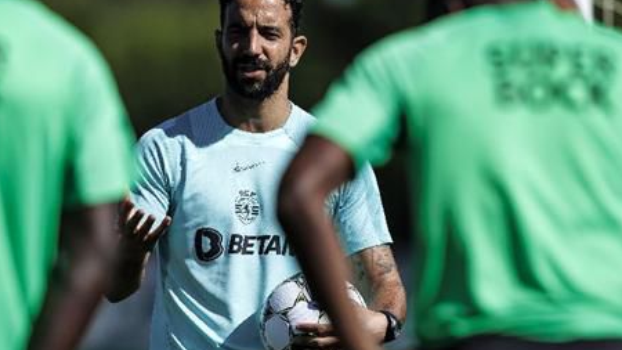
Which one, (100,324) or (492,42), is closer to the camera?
(492,42)

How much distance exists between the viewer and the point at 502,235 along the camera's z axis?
909cm

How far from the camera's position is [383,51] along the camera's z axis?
9.29m

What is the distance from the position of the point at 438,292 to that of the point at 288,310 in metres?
4.50

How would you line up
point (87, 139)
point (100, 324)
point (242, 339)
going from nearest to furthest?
point (87, 139) → point (242, 339) → point (100, 324)

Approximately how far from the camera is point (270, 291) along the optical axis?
14091mm

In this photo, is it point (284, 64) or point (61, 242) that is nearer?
point (61, 242)

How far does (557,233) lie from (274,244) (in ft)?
16.9

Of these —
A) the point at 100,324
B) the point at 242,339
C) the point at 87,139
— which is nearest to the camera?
the point at 87,139

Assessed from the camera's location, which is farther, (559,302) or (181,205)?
(181,205)

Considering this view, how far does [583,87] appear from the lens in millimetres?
9231

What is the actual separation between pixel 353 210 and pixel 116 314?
35356 mm

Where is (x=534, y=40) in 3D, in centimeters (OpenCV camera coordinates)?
(53, -32, 928)

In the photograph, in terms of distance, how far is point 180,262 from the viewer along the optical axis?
14.2 m

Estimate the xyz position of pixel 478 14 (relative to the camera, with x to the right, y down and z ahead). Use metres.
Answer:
(0.41, -0.39, 9.49)

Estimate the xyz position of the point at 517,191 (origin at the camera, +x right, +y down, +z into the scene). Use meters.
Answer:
(0.48, 0.04, 9.06)

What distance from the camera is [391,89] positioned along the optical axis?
9.20m

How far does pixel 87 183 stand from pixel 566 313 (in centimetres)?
116

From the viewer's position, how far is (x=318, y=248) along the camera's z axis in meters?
9.17

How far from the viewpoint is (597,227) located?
9.16 metres

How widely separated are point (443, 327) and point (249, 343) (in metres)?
4.85

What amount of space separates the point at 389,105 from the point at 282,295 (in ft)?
15.5

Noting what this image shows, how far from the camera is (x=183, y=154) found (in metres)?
14.4
